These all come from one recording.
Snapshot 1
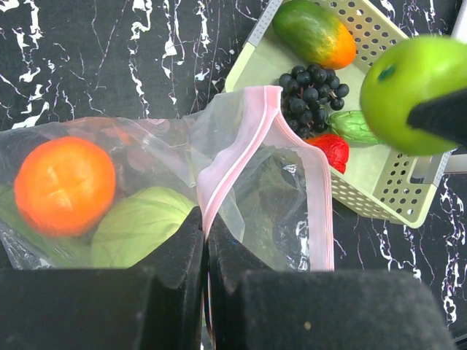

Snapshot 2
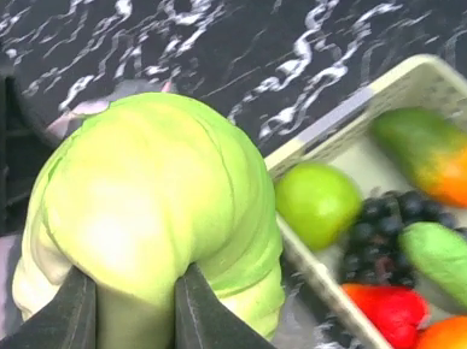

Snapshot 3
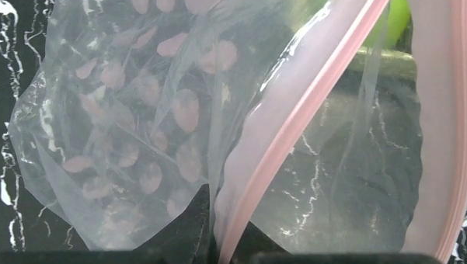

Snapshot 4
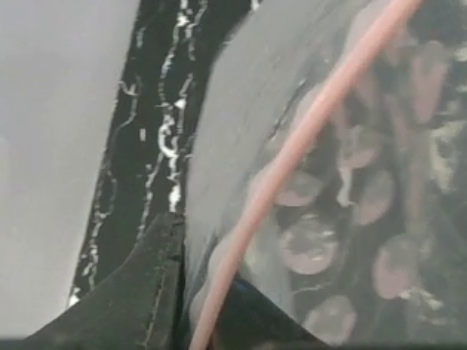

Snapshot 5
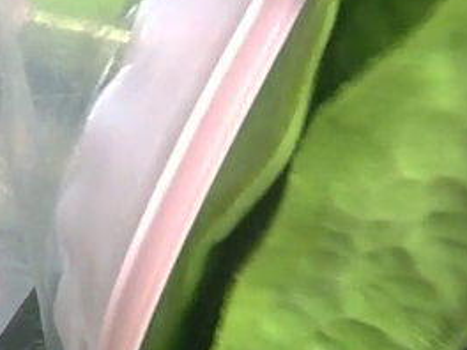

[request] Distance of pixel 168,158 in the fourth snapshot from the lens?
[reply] about 47.4 cm
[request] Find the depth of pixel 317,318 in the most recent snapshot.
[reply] about 10.3 cm
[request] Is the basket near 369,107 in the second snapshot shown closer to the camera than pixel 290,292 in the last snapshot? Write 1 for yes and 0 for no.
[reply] 0
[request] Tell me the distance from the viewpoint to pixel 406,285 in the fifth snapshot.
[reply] about 10.2 cm
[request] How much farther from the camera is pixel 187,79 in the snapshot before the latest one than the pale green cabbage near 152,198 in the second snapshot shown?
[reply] 35.9 cm
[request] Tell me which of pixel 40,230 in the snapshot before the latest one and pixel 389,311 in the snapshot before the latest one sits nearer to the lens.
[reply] pixel 389,311 in the snapshot before the latest one
